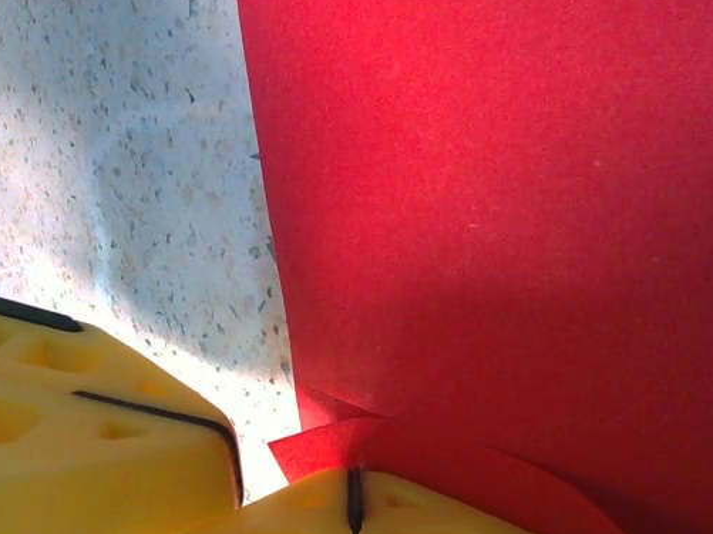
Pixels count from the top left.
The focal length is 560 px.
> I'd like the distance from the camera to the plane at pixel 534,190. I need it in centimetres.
Approximately 6.1 centimetres.
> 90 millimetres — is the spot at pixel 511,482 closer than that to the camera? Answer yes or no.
Yes
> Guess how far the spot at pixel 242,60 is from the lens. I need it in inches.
Somewhere near 3.6 inches.
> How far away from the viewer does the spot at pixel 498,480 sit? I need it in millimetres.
The depth is 71 millimetres.
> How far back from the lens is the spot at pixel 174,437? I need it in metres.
I'd say 0.070 metres.
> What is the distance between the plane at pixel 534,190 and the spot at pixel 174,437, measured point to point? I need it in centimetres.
Around 5.3 centimetres, point to point.
